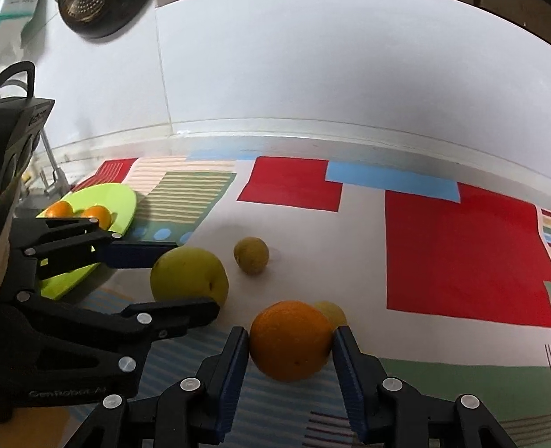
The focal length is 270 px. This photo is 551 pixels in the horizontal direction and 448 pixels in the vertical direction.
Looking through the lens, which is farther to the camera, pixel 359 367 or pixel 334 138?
pixel 334 138

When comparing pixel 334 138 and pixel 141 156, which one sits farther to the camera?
pixel 141 156

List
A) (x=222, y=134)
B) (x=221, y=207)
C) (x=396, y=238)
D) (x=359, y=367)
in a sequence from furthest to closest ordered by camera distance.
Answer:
(x=222, y=134)
(x=221, y=207)
(x=396, y=238)
(x=359, y=367)

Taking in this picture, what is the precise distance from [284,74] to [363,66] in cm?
9.2

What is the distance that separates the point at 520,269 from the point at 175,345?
0.306 meters

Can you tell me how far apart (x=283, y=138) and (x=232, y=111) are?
0.082 meters

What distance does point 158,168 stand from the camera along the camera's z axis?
359 mm

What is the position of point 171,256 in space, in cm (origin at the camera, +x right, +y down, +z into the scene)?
(-6.3, 1.9, 15.5)

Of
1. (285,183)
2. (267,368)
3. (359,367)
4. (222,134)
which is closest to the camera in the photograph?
(359,367)

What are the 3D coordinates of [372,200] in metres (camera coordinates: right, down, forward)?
(0.100, -0.026, 0.268)

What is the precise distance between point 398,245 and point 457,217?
0.089 metres

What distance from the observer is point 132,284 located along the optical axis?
0.648 feet

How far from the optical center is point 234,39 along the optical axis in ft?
0.902

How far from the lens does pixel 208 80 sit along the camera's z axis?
31.7cm

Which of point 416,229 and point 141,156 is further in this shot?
point 141,156

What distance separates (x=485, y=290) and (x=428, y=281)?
0.183 ft

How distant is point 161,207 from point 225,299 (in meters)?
0.167

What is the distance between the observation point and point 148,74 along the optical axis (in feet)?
1.067

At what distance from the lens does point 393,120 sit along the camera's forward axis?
28.5 cm

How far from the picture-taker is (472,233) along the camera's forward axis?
0.712ft

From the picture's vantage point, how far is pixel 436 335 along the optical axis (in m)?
0.144

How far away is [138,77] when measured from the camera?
330 millimetres

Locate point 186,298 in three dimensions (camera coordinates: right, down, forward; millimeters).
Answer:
(-47, 38, 133)
